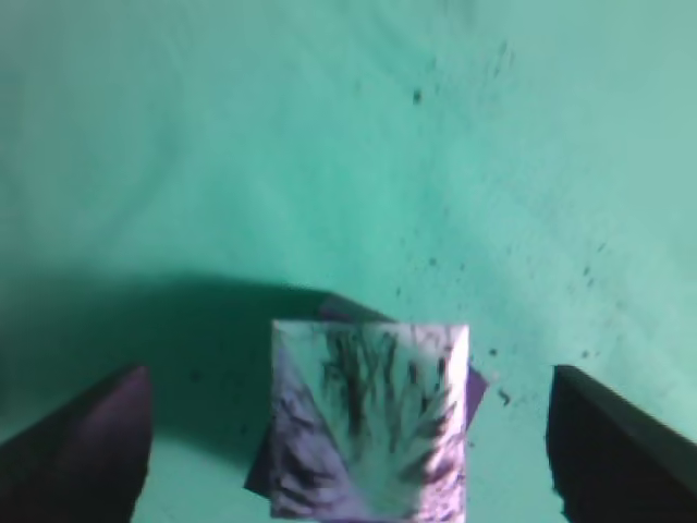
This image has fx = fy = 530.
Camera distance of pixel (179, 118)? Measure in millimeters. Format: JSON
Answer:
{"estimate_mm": 254}
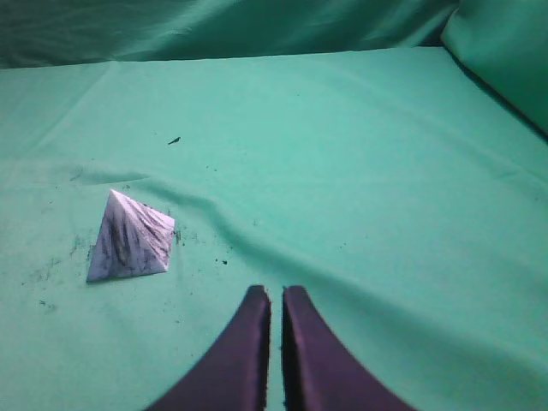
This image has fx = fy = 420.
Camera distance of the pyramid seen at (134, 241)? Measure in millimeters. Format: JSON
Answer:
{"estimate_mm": 314}
